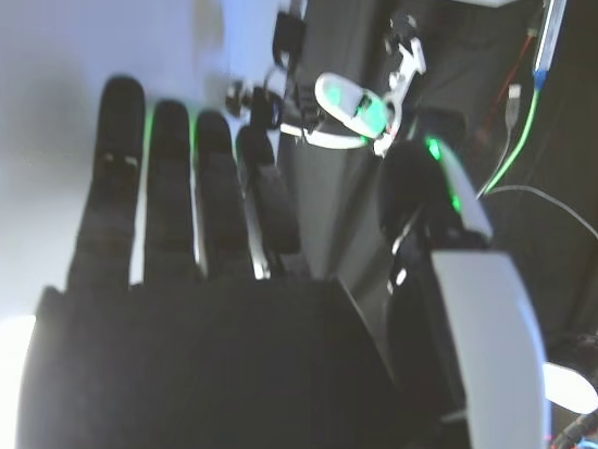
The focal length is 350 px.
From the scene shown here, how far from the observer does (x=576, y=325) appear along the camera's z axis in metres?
1.057

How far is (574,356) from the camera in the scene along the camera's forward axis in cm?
40.1

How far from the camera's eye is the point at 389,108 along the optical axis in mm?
425

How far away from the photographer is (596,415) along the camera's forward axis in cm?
28.7

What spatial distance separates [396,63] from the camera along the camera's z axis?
407 millimetres

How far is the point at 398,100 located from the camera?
1.391 feet

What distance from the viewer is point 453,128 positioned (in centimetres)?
46.3

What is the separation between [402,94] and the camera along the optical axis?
0.421 metres
